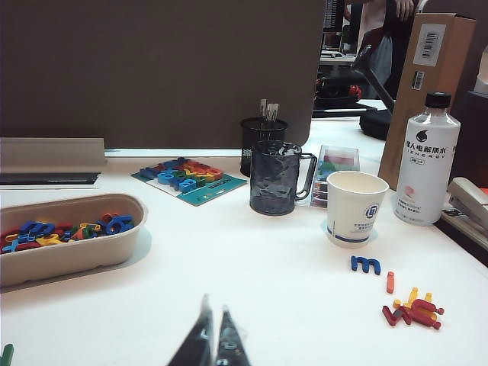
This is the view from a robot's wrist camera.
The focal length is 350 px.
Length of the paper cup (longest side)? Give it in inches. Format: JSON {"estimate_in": 4}
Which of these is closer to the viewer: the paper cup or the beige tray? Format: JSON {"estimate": "beige tray"}
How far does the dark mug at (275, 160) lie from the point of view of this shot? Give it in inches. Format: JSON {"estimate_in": 19}
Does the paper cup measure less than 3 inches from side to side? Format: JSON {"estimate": true}
